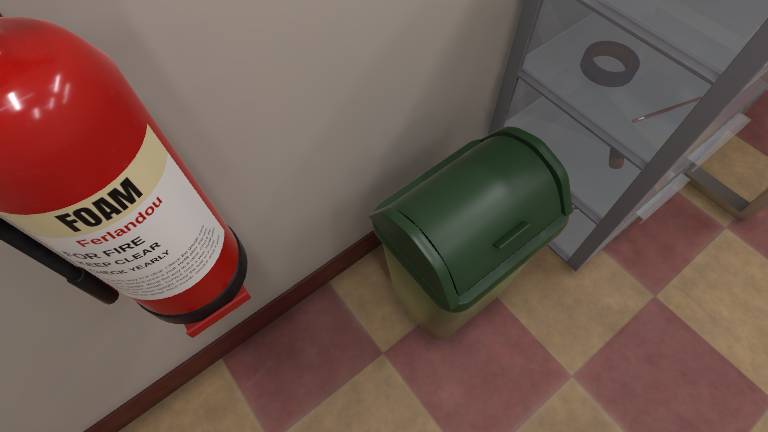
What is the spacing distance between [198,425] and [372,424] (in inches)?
15.99

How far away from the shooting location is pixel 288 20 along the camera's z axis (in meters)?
0.561

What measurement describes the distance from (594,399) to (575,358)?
0.097 metres

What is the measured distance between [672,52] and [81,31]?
0.773m

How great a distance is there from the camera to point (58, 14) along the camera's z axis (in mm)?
403

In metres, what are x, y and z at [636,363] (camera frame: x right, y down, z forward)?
(0.615, 0.359, 1.094)

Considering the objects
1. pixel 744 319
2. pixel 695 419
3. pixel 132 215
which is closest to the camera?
pixel 132 215

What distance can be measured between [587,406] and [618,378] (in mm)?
107

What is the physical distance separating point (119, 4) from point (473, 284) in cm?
62.6

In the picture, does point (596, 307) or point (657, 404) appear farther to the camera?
point (596, 307)

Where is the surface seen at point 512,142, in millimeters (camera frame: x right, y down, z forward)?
(237, -135, 827)

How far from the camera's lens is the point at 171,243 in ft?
1.496

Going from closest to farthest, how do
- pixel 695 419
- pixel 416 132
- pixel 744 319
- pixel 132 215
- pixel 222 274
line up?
pixel 132 215
pixel 222 274
pixel 416 132
pixel 695 419
pixel 744 319

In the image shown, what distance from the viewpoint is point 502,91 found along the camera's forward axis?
3.419ft

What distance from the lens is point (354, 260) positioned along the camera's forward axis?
122.3cm

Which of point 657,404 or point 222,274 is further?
point 657,404

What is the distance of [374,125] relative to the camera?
0.843 m

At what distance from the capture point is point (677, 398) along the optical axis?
1.053 meters

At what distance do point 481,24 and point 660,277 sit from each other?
846 mm

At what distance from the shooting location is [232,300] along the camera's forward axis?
614mm

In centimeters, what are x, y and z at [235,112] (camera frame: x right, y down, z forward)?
(-20.2, -14.1, 61.0)

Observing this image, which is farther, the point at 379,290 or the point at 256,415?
the point at 379,290

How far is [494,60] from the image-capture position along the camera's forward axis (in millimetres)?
958
